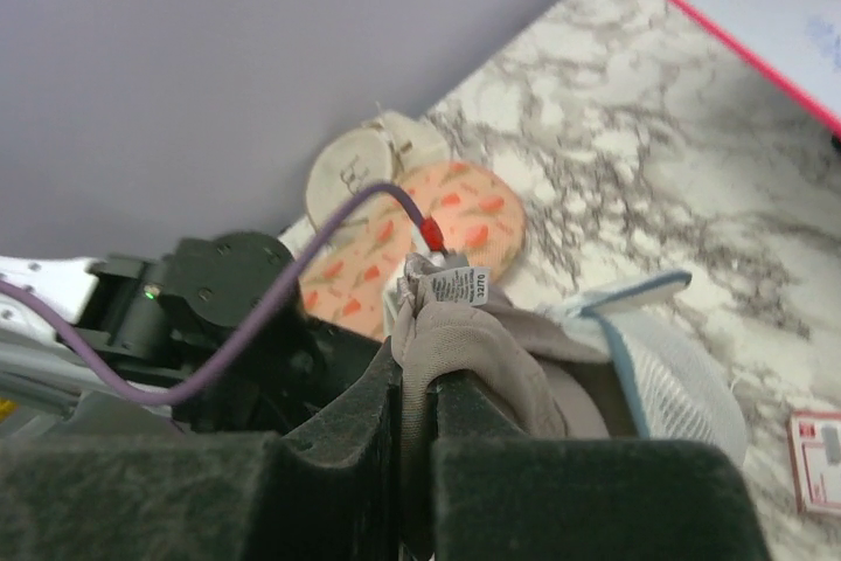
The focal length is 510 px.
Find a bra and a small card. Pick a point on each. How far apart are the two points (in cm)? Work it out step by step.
Bra: pixel (475, 345), depth ≈ 12.0 cm
Small card: pixel (826, 462), depth ≈ 36.4 cm
Difference across the image ≈ 29.5 cm
Depth difference = 36.4 − 12.0 = 24.4 cm
Total distance = √(difference across the image² + depth difference²) = √(29.5² + 24.4²) = 38.3 cm
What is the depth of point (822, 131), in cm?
50.8
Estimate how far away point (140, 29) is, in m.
0.52
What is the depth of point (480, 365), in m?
0.12
